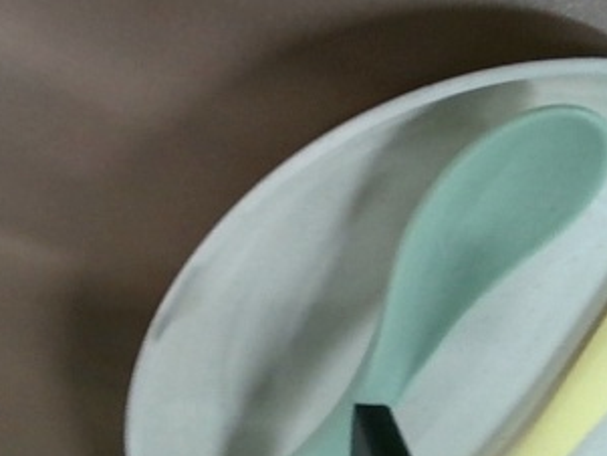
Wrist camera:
What depth does the camera see the spot at (497, 172) at? -> 19 cm
For the spot at (394, 116) and the spot at (374, 426), how much farther from the camera is the first? -> 3 cm
Which one is farther, camera-wise: the spot at (275, 61) or the spot at (255, 333)? -> the spot at (255, 333)
Tell me if the spot at (238, 418) is nearer to the camera than 10 cm. -> no
